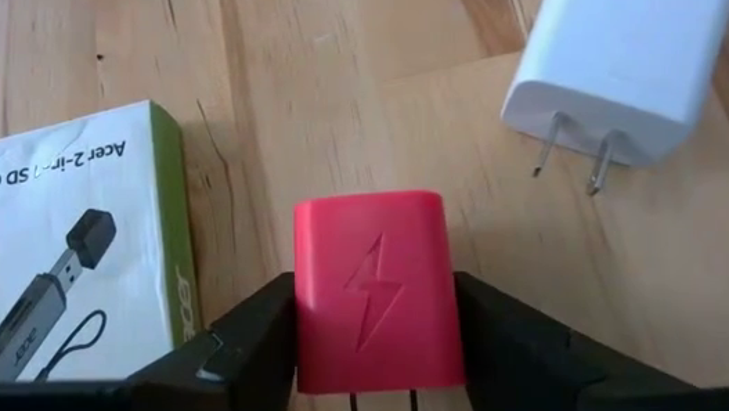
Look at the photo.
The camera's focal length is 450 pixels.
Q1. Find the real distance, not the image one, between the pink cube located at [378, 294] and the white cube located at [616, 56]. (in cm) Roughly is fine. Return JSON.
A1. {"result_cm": 7}

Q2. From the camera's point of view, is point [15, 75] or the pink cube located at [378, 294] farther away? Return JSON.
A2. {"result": "point [15, 75]"}

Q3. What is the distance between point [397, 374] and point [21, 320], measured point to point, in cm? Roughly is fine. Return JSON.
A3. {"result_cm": 10}

